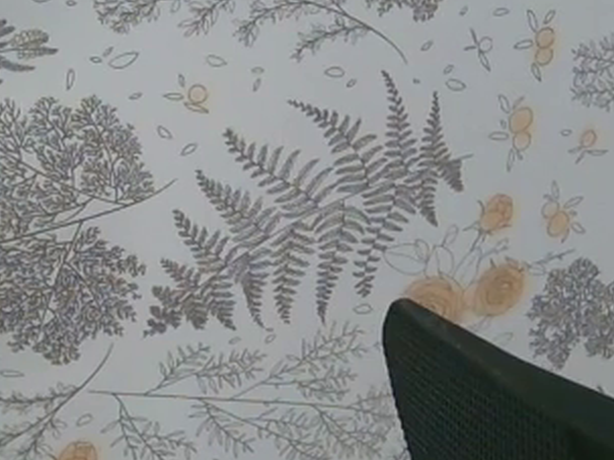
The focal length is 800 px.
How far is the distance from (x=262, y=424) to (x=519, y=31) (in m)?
0.21

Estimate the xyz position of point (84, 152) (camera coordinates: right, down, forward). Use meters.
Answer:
(-0.082, -0.029, 0.285)

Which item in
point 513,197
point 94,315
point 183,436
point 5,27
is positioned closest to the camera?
point 5,27

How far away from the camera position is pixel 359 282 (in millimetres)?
363

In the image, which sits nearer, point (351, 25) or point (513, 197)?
point (351, 25)

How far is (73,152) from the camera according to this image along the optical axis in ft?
0.93

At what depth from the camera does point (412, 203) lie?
363 mm

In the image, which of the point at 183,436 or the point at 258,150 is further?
the point at 183,436

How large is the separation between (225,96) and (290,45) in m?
0.03

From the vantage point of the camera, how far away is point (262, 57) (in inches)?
12.10

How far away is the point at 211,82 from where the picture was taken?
0.30m

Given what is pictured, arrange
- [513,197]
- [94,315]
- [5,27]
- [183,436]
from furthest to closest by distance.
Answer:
1. [513,197]
2. [183,436]
3. [94,315]
4. [5,27]

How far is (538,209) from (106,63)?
0.22 metres

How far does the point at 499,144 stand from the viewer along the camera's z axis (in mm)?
376

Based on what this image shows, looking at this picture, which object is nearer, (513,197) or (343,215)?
(343,215)

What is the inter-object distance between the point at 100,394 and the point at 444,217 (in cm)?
17.1

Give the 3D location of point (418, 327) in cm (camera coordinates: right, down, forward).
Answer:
(1.8, 1.6, 13.4)

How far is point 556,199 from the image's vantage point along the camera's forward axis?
40.3 cm

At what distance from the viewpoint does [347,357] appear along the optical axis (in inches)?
14.71

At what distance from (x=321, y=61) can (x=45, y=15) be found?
111mm

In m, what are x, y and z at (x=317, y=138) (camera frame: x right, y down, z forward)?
(0.004, -0.037, 0.330)

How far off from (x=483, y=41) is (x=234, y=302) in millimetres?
153

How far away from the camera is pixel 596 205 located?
0.42 metres
